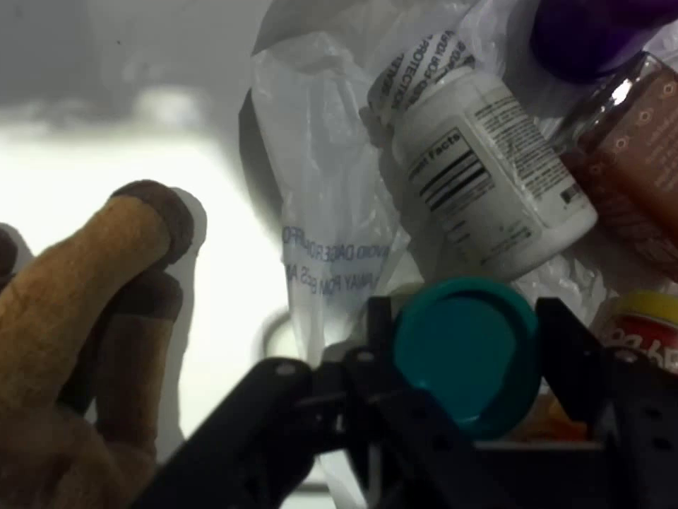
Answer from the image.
Q1. I'd like the distance from the camera to the yellow-lidded tub at x=666, y=324.
A1. 0.170 m.

Q2. I'd like the distance from the camera to the teal-lidded tub at x=460, y=354.
A2. 0.155 m.

Q3. Range to the white bottle at x=491, y=180?
A3. 0.162 m.

Q4. Quick sanity check: the spot at x=236, y=34 more than 0.12 m out from the camera?
A4. Yes.

Q5. How far off is the spot at x=494, y=25 from whoever took this picture?
A5. 0.194 m.

Q6. Of the two, the spot at x=435, y=33 and the spot at x=185, y=422, which is closest to the camera?
A6. The spot at x=435, y=33.

